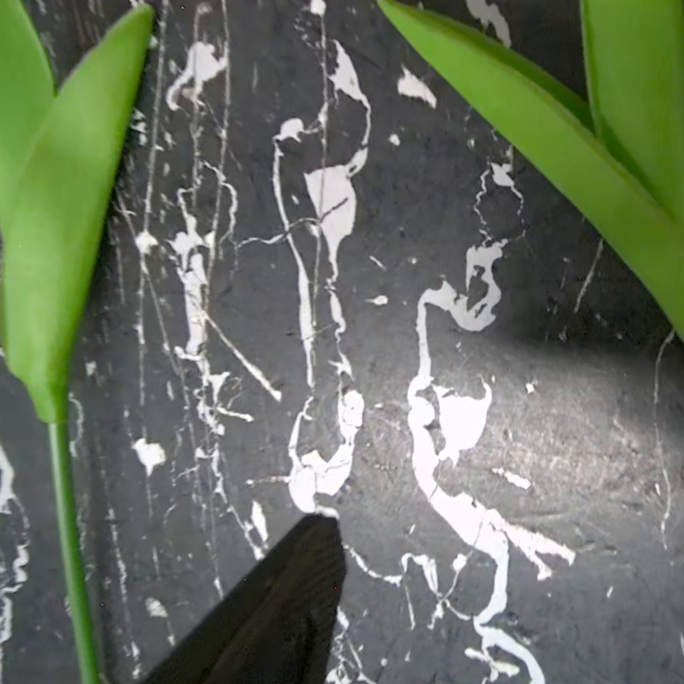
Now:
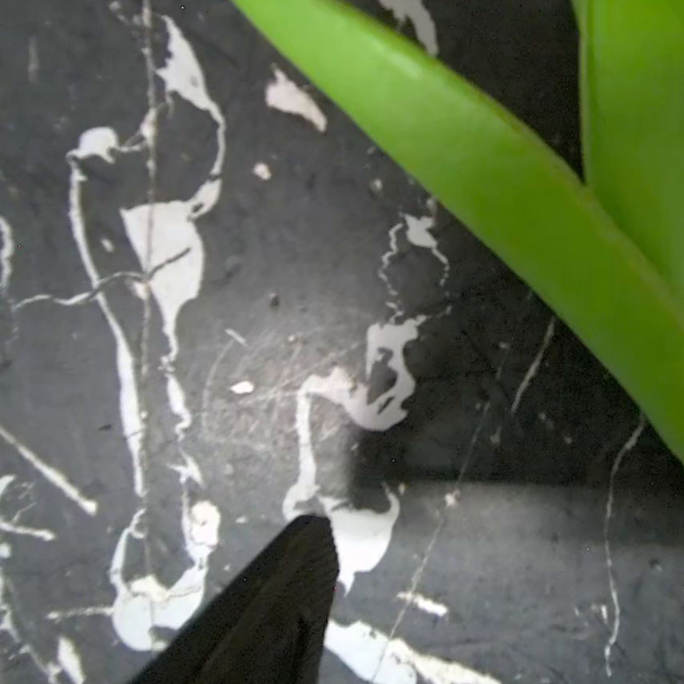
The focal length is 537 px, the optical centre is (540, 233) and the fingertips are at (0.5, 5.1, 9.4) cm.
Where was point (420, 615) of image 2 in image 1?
[510, 488]
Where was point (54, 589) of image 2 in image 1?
[251, 461]
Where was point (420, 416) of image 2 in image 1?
[506, 319]
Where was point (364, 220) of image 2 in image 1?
[463, 169]
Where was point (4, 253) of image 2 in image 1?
[232, 209]
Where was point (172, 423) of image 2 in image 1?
[333, 329]
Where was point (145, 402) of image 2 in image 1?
[315, 313]
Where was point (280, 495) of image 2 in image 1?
[406, 385]
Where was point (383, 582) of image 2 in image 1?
[482, 457]
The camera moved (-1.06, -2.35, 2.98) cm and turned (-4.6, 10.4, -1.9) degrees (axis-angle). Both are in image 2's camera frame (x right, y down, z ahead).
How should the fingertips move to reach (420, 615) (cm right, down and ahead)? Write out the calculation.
Same point in image 1: (510, 488)
Lens distortion: small
Without the rotation = (510, 488) rotated by (4.6, -10.4, 1.9) degrees = (405, 440)
Shift in y = 440 - 615 = -175 px
Pixels from centre = 440 - 233 = 207 px
Depth = (focal length * move down - pixels from centre * move ahead) / shift = (537 * (-2.35) - 207 * 2.98) / (-175) = (-1261.95 - 616.86) / (-175) = -1878.81 / (-175) = 10.7 cm
Right of the camera ~ -2.4 cm
Down from the camera ~ 7.1 cm
Offset = (right, down, depth) - fingertips = (-2.4, 7.1, 10.7) - (0.5, 5.1, 9.4) = (-2.9, 2.0, 1.3) cm
Between the fingers? no
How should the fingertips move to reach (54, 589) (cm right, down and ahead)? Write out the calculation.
Same point in image 1: (251, 461)
Lens distortion: small
Without the rotation = (251, 461) rotated by (4.6, -10.4, 1.9) degrees = (115, 425)
Shift in y = 425 - 589 = -164 px
Pixels from centre = 425 - 233 = 192 px
Depth = (focal length * move down - pixels from centre * move ahead) / shift = (537 * (-2.35) - 192 * 2.98) / (-164) = (-1261.95 - 572.16) / (-164) = -1834.11 / (-164) = 11.2 cm
Right of the camera ~ -10.2 cm
Down from the camera ~ 6.9 cm
Offset = (right, down, depth) - fingertips = (-10.2, 6.9, 11.2) - (0.5, 5.1, 9.4) = (-10.7, 1.8, 1.8) cm
Between the fingers? no
